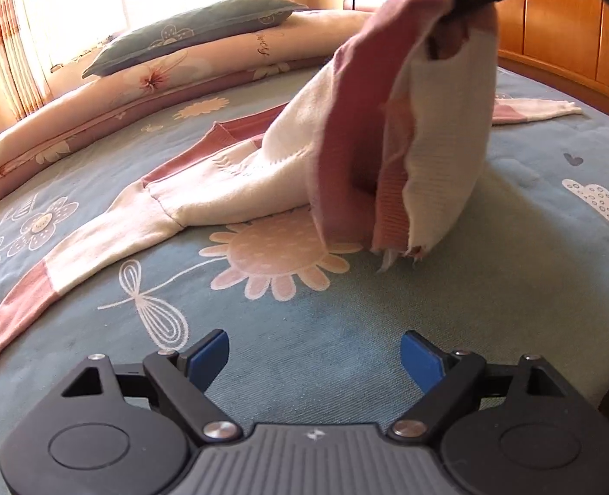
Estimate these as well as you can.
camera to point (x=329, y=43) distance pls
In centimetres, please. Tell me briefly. 86.7 cm from the camera.
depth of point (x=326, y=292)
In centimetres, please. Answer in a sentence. The camera is 24.4 cm from point (x=326, y=292).
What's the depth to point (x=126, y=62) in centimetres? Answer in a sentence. The camera is 74.8 cm from point (x=126, y=62).
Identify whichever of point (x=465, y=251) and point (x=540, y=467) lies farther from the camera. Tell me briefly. Point (x=465, y=251).
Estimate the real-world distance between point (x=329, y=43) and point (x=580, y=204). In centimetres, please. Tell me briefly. Roughly 87.6 cm.
